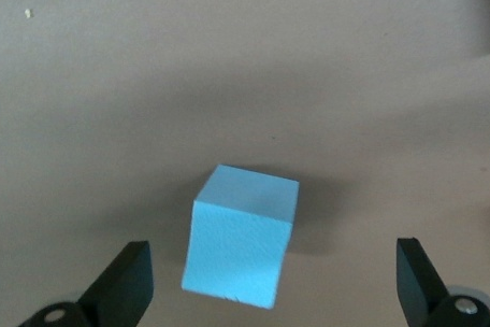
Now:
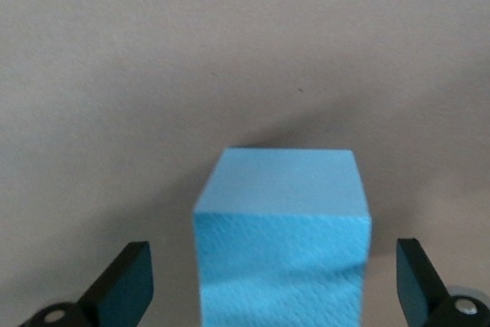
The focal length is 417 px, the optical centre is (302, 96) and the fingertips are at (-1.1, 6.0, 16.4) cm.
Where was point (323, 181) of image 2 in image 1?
[276, 199]
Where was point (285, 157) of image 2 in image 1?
[257, 177]
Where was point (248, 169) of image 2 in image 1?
[233, 181]
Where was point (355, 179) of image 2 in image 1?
[293, 199]
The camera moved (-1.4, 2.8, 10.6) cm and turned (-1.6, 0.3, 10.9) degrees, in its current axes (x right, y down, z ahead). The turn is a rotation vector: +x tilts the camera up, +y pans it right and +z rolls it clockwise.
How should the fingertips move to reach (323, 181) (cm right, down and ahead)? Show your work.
Match in image 1: (276, 199)
Lens distortion: small
Without the rotation = (276, 199) rotated by (1.6, -0.3, -10.9) degrees = (293, 190)
Disparity in x = 293 − 323 = -30 px
Pixels from centre = 293 − 302 = -9 px
Depth = (focal length × move right − pixels from centre × move ahead) ÷ disparity = (417 × (-1.4) − (-9) × 10.6) ÷ (-30) = (-583.8 − (-95.4)) ÷ (-30) = -488.4 ÷ (-30) = 16.3 cm
Right of the camera = (x − centre x) × depth ÷ focal length = (323 − 302) × 16.3 ÷ 417 = 0.8 cm
Down from the camera = (y − centre y) × depth ÷ focal length = (181 − 96) × 16.3 ÷ 417 = 3.3 cm
Offset = (right, down, depth) − fingertips = (0.8, 3.3, 16.3) − (-1.1, 6.0, 16.4) = (1.9, -2.7, -0.1) cm
Would closing now pinch that exact spot? no
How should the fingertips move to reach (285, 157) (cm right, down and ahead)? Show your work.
Match in image 1: (257, 177)
Lens distortion: small, but the shift is too small to rely on once the turn is undone
Depth by eye ≈ 18.4 cm
Right of the camera = (x − centre x) × depth ÷ focal length = (285 − 302) × 18.4 ÷ 417 = -0.8 cm
Down from the camera = (y − centre y) × depth ÷ focal length = (157 − 96) × 18.4 ÷ 417 = 2.7 cm
Offset = (right, down, depth) − fingertips = (-0.8, 2.7, 18.4) − (-1.1, 6.0, 16.4) = (0.3, -3.3, 2.0) cm
Would closing now pinch that exact spot? no
